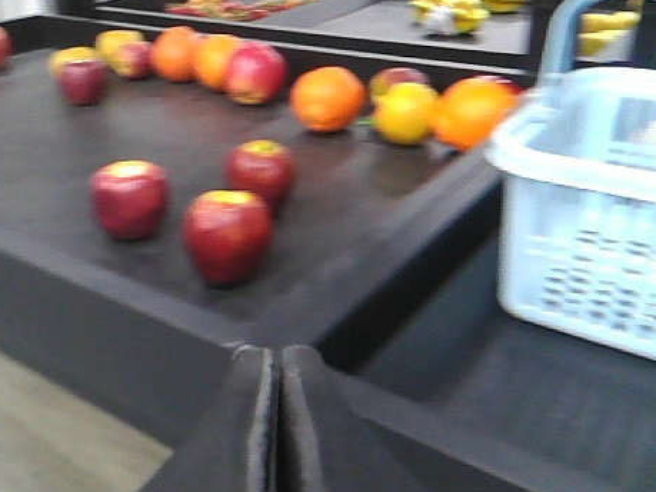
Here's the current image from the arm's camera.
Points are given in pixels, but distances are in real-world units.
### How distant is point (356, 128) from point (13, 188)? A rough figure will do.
Around 48 centimeters, point to point.

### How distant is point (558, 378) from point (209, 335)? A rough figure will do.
Around 26 centimeters, point to point.

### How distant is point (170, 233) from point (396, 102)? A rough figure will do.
Around 36 centimeters, point to point.

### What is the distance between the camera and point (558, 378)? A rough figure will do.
Approximately 54 centimeters.

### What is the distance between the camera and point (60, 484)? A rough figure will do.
Somewhere near 85 centimeters.

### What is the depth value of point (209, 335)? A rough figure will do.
Somewhere near 46 centimeters.

